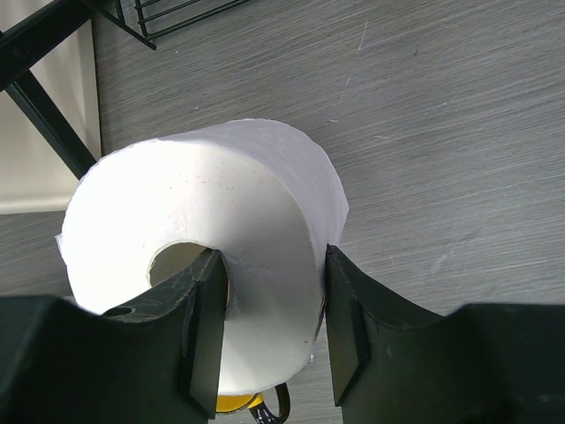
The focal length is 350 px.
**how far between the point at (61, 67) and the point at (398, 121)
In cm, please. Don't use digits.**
thirty-five centimetres

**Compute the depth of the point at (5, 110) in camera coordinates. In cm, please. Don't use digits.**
thirty-nine centimetres

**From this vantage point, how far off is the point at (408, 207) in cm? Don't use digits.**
thirty-one centimetres

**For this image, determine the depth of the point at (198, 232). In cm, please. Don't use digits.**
twelve centimetres

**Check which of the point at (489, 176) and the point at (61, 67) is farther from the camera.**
the point at (61, 67)

